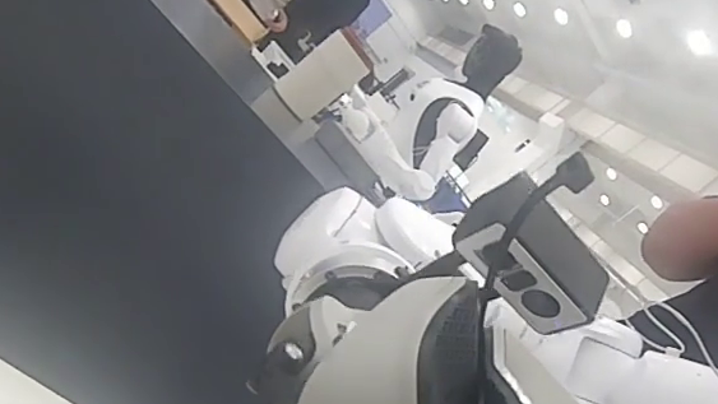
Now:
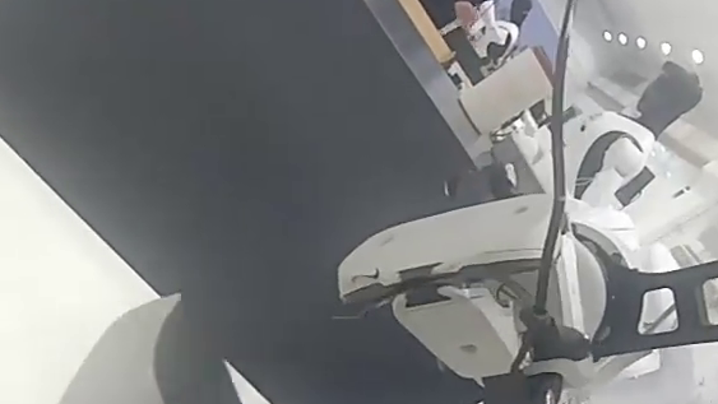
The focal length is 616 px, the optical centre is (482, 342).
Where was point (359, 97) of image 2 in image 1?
[158, 98]
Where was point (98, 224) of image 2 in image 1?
out of view
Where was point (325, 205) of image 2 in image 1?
[142, 213]
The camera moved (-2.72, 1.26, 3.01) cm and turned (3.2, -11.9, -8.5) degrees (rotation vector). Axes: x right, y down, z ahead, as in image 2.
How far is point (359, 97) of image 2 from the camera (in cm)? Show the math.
Same point in image 1: (158, 98)
Lens distortion: too large to triangulate
Depth by eye ≈ 67.8 cm
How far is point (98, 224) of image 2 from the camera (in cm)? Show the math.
Same point in image 1: out of view, so can't triangulate
Depth by eye ≈ 74.7 cm
